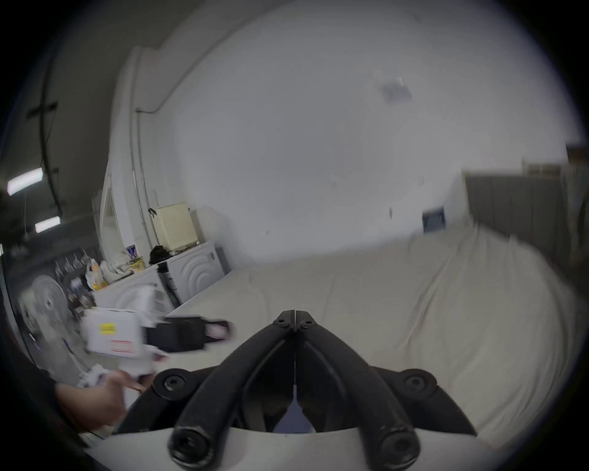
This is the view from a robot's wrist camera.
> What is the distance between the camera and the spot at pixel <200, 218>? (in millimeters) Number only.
1806
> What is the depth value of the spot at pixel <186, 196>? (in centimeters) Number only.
182.6
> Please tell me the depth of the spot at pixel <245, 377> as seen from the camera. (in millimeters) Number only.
48
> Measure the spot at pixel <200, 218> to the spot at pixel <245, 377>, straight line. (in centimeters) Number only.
206.6
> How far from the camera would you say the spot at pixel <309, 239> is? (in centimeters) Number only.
135.8
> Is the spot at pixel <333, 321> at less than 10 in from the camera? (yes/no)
No.
